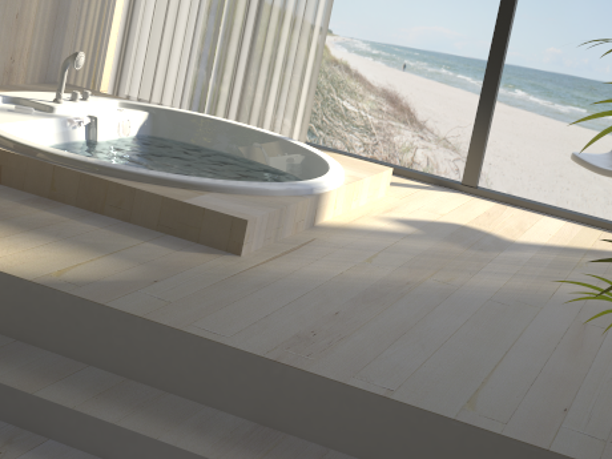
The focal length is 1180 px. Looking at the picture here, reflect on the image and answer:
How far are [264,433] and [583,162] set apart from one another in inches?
98.9

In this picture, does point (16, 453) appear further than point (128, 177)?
No

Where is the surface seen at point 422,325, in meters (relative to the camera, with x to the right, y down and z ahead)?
(0.35, 0.29, 3.63)

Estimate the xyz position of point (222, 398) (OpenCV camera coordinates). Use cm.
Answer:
(-21, 43, 315)

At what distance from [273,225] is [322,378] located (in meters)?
1.22

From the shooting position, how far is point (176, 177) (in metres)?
4.21

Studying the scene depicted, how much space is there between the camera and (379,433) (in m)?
3.01

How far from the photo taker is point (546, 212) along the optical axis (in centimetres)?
576

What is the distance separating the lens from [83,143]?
518 cm

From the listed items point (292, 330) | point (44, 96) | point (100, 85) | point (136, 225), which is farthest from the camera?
point (100, 85)

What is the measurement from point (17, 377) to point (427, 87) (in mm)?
13210

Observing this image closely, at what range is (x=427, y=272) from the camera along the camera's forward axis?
4.25m

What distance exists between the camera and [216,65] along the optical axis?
6.18 meters

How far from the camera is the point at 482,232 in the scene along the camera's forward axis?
5.09 m

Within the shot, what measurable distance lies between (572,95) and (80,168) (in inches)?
486

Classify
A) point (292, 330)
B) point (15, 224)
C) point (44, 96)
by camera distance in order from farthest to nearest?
point (44, 96) → point (15, 224) → point (292, 330)

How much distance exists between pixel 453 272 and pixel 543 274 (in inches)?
17.3

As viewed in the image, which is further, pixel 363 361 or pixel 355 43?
pixel 355 43

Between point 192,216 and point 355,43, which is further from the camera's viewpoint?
point 355,43

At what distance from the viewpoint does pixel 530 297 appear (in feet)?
13.7

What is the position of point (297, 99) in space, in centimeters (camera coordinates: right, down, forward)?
(-5, -67, 608)

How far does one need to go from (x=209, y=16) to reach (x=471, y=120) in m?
10.2

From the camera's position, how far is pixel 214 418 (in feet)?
10.2
